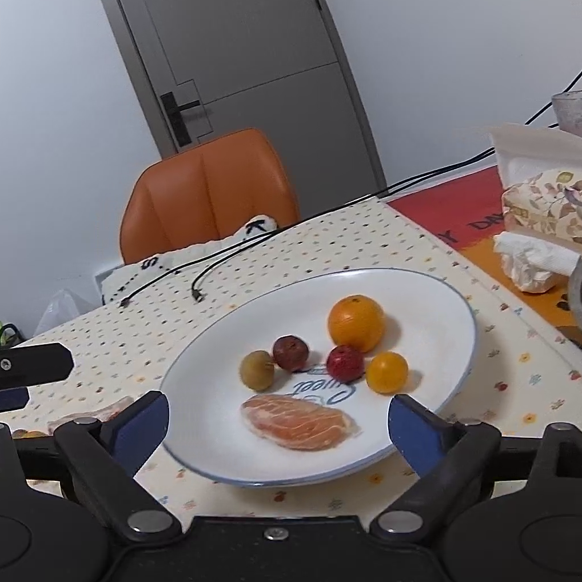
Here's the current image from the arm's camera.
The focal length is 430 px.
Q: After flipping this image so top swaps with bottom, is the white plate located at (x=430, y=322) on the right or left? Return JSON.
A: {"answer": "right"}
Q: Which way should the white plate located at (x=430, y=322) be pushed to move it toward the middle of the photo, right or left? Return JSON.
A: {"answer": "left"}
